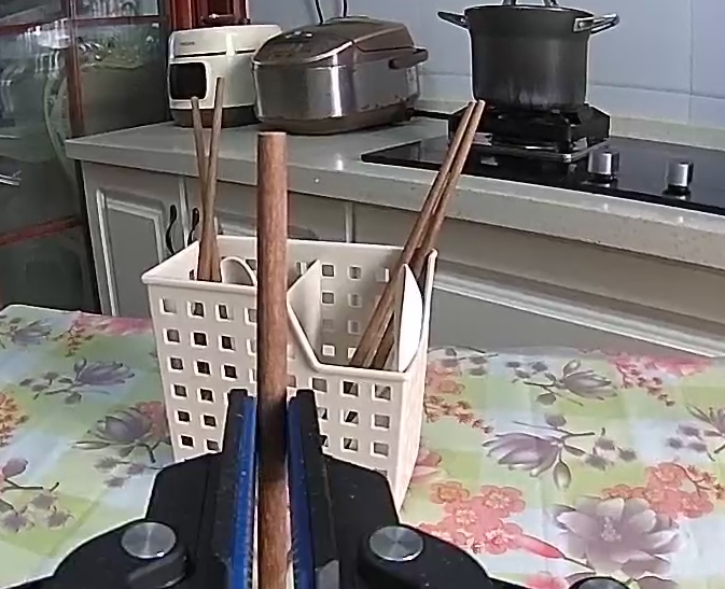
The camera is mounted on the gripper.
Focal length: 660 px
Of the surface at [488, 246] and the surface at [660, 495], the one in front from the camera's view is the surface at [660, 495].
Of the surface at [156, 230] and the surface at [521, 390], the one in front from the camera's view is the surface at [521, 390].
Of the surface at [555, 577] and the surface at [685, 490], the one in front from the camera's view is the surface at [555, 577].
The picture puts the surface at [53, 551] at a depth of 33.9 cm.
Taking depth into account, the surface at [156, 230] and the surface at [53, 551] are 98.2 cm apart.
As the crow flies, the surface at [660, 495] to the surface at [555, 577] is 11.0 cm.
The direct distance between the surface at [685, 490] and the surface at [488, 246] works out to 46.3 cm.
